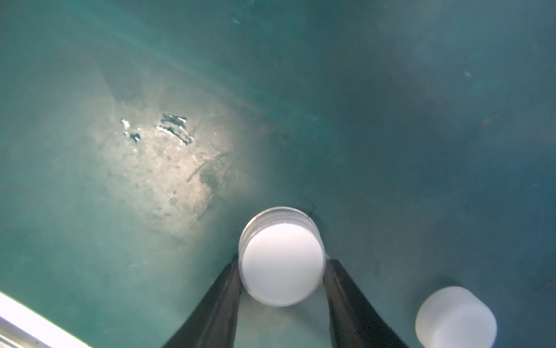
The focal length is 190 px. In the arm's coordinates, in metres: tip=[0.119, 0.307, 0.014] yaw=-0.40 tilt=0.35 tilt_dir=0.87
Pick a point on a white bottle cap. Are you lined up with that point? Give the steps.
White bottle cap: pixel (283, 261)
Going straight down, the gripper lands at: (279, 274)
Offset right in the picture ≈ 0.001 m
Offset up in the picture ≈ 0.011 m
Picture right, in the arm's axes = (cos(yaw), sin(yaw)) = (cos(-0.40), sin(-0.40)) = (0.921, -0.389)
Picture up, in the arm's axes = (-sin(yaw), cos(yaw)) = (0.389, 0.921)
Move = offset right × picture right + offset up × picture up = 0.001 × (0.921, -0.389) + 0.011 × (0.389, 0.921) = (0.005, 0.010) m
Target = tip + move = (0.119, 0.307) + (0.005, 0.010) = (0.124, 0.317) m
Distance to move = √(0.005² + 0.010²) = 0.011 m
Lined up (within 0.02 m)? 0.011 < 0.02, so yes
